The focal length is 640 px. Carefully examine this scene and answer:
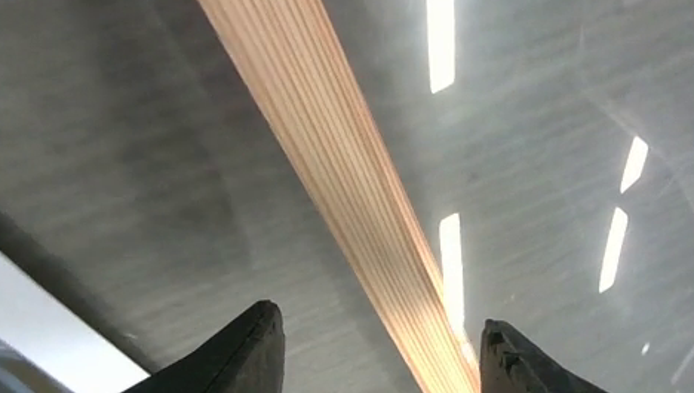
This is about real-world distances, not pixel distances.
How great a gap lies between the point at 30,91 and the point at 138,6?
2.6 cm

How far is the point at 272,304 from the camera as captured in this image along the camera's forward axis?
0.160 metres

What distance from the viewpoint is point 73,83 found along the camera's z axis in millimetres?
126

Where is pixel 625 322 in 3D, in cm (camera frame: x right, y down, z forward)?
(10.4, 4.7, 22.8)

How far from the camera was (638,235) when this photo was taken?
0.668 feet

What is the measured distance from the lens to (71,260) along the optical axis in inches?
5.71

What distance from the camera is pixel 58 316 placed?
0.475ft

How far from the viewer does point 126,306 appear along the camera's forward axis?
156 mm

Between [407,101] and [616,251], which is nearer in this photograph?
[407,101]

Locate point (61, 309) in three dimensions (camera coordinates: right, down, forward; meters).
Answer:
(-0.062, 0.025, 0.144)

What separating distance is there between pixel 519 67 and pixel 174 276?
0.097 metres

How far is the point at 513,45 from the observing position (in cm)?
15.1

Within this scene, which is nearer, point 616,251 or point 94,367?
point 94,367

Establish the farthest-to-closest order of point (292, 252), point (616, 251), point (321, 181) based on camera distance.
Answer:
point (616, 251) → point (292, 252) → point (321, 181)

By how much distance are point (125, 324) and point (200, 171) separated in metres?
0.045

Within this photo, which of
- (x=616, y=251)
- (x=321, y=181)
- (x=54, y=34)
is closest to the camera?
(x=54, y=34)

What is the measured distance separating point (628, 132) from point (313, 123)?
0.316ft

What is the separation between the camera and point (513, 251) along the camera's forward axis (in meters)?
0.188

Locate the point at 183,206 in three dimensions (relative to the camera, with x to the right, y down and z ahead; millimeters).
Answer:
(-36, 3, 147)

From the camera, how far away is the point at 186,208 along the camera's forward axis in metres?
0.147

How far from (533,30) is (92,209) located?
10.6cm

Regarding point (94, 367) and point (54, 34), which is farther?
point (94, 367)

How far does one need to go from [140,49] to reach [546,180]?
110 mm
